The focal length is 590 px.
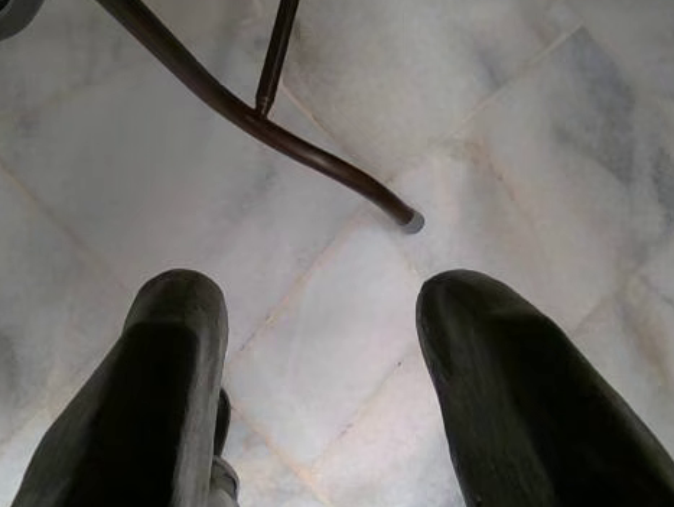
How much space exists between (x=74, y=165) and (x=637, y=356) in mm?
686

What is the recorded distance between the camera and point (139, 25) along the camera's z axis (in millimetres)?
416

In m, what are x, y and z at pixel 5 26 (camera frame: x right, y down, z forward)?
(-0.285, -0.195, 0.484)

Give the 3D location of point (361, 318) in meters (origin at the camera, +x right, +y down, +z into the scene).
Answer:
(0.027, 0.074, 0.666)

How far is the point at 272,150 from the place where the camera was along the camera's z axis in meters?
0.67

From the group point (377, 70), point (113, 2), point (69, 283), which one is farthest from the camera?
point (377, 70)

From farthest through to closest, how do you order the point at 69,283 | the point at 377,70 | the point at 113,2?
the point at 377,70 > the point at 69,283 > the point at 113,2

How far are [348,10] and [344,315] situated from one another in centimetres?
35.8

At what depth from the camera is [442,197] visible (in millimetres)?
693

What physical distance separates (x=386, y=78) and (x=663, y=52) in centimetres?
35.2

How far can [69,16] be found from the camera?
64.6 centimetres

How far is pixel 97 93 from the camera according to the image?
644mm

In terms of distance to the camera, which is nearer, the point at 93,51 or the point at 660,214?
the point at 93,51

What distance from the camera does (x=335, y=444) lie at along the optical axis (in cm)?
65.2

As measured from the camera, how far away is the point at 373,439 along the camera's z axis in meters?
0.66

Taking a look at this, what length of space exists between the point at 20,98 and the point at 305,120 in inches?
12.66

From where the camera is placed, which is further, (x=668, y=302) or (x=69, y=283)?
(x=668, y=302)

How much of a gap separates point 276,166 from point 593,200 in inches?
14.88

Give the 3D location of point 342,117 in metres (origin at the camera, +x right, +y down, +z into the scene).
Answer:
(0.006, -0.157, 0.685)

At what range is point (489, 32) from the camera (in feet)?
2.36

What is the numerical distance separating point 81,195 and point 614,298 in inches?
24.66

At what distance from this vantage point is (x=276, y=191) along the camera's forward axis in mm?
665
